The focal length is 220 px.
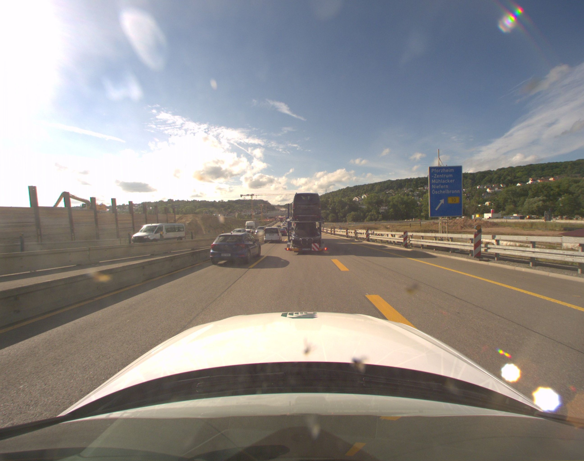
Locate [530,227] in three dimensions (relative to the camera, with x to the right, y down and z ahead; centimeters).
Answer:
(7604, -58, 7096)

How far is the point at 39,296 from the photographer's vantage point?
4.16m

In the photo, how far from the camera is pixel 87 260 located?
34.3 ft

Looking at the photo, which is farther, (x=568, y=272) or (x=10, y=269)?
(x=10, y=269)

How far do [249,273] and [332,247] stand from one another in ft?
37.0

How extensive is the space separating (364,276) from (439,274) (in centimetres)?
242

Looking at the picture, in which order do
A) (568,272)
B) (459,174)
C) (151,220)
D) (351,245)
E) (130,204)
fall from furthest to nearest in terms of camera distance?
(151,220) > (130,204) > (351,245) > (459,174) > (568,272)

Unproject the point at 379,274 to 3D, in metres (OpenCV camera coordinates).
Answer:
(2.72, 1.45, 7.18)

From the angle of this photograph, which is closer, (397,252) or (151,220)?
(397,252)

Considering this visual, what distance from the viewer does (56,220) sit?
22.5 metres

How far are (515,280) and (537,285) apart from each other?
2.09 ft

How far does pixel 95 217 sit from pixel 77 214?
7.66 ft

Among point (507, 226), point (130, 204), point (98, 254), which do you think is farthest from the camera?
point (507, 226)

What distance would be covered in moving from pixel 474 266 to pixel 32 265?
1718cm

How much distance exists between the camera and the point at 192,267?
9151mm

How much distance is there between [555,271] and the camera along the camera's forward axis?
266 inches

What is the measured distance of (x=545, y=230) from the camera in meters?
65.0

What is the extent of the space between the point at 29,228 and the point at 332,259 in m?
28.0

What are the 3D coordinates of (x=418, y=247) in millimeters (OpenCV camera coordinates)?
(8625, 1259, 15408)

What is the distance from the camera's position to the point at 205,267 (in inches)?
362

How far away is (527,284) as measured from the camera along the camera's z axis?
18.5 ft

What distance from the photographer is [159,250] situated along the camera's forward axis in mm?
14710

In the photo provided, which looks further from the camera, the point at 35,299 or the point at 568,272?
the point at 568,272
